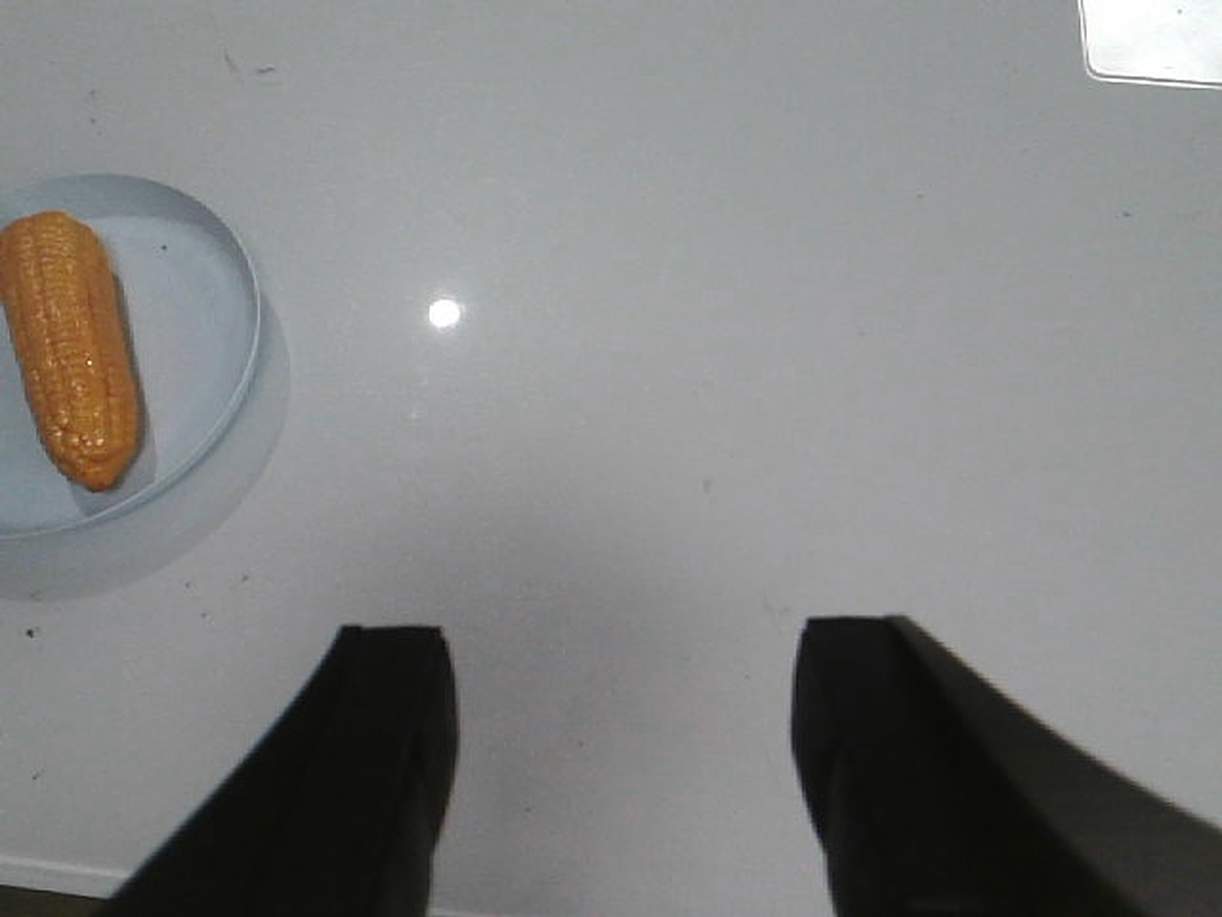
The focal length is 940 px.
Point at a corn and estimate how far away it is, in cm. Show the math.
Pixel: (58, 285)
Opposite edges: (39, 215), (107, 488)
Size in the image = sqrt((107 - 39)^2 + (488 - 215)^2) = 281 px
True size ≈ 12.9 cm
Depth = focal length * true size / size in the image = 940 * 12.9 / 281 = 43.2 cm
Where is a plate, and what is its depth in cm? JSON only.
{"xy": [180, 266], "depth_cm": 46.0}
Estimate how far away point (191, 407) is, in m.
0.43
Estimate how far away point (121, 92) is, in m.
0.51
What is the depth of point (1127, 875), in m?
0.07
